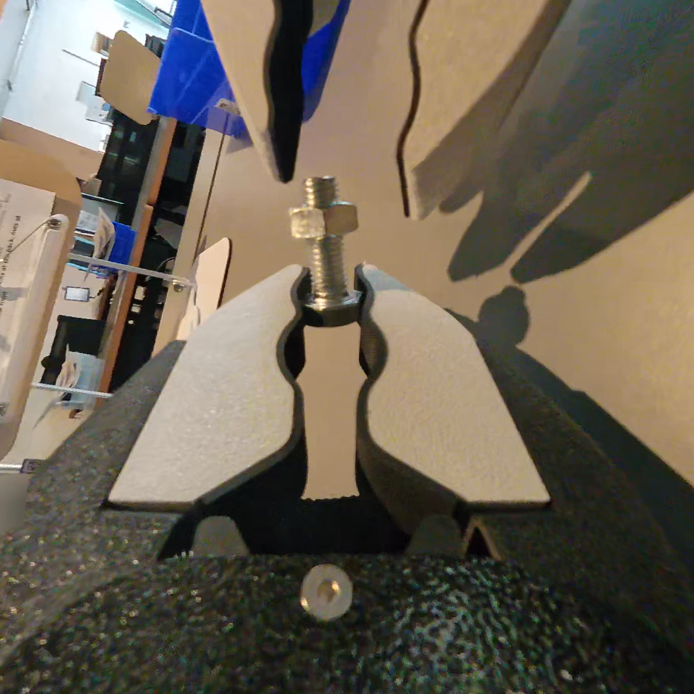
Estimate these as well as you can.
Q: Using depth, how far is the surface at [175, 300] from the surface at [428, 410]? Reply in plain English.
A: Looks like 610 millimetres.
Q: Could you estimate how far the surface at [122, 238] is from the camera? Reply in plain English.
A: 1769 millimetres, roughly.
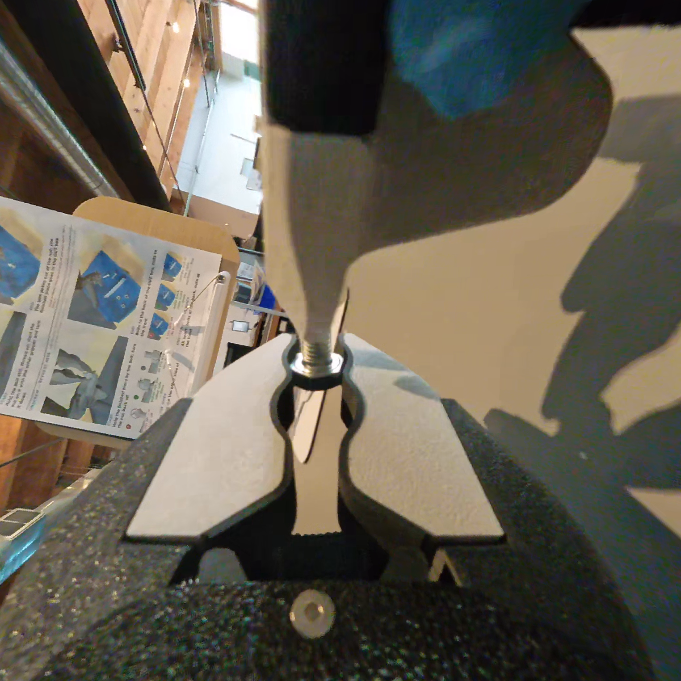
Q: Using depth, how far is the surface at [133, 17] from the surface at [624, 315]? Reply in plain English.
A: Looks like 7190 millimetres.
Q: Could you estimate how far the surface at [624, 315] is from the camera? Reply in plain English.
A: 114 millimetres, roughly.
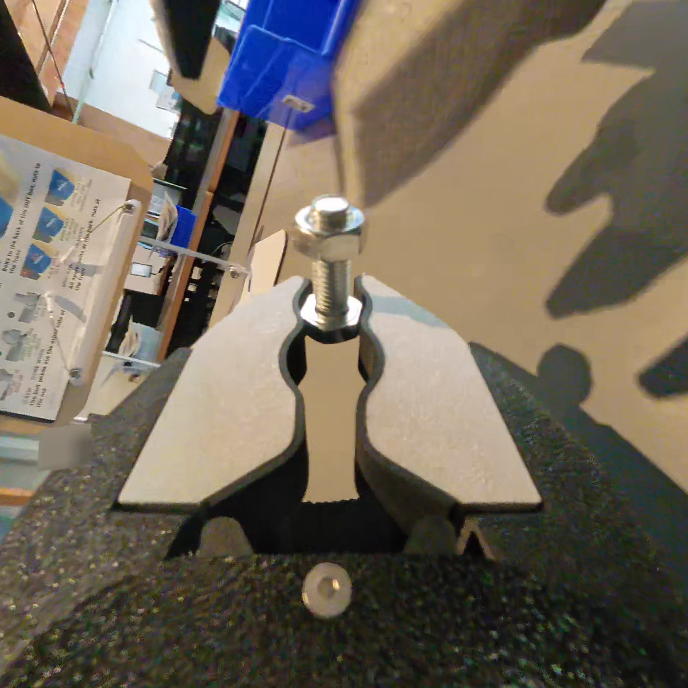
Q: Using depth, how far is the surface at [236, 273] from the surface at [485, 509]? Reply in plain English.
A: Looks like 473 millimetres.
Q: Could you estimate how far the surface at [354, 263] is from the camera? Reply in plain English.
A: 267 millimetres, roughly.
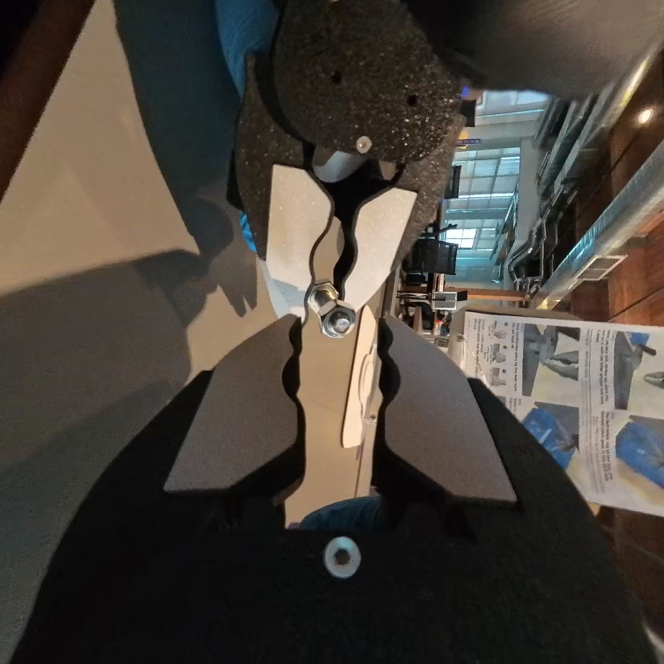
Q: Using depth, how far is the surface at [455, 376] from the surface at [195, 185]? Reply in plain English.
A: Looks like 148 millimetres.
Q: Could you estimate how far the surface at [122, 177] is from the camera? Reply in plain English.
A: 122 millimetres, roughly.
